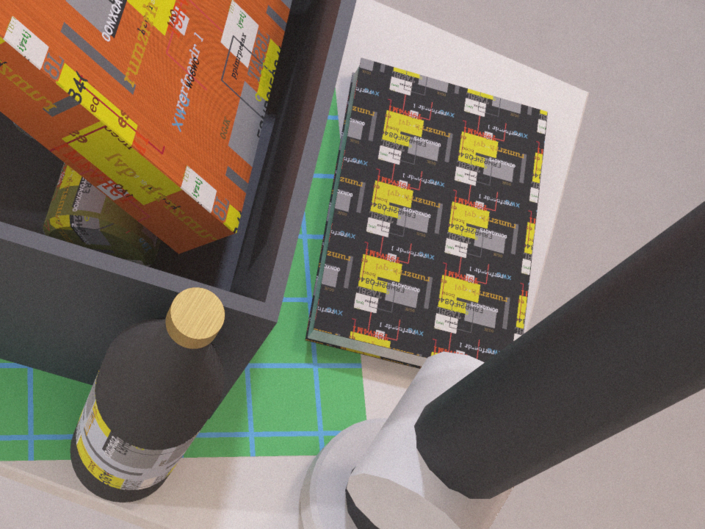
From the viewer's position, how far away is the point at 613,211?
2.254m

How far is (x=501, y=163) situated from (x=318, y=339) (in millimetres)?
223

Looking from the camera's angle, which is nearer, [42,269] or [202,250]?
[42,269]

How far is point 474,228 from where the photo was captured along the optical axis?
1.190 m

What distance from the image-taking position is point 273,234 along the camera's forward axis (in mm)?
969

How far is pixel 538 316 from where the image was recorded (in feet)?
7.051

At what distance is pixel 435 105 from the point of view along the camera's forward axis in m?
1.223

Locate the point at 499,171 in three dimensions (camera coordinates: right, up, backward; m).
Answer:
(0.123, 0.077, -1.217)

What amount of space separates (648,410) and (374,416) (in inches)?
16.97

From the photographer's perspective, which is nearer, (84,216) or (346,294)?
(84,216)

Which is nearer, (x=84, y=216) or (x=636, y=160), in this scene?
(x=84, y=216)

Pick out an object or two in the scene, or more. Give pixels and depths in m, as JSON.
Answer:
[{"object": "book", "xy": [428, 220], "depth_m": 1.181}]

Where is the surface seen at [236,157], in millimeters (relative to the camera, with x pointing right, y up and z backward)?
(-79, 73, -995)

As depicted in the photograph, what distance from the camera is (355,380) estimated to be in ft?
3.742

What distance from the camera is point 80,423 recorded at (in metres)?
0.999

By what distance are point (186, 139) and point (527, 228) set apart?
1.173 feet

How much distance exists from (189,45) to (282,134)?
0.474ft

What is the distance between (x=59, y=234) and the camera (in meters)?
1.058
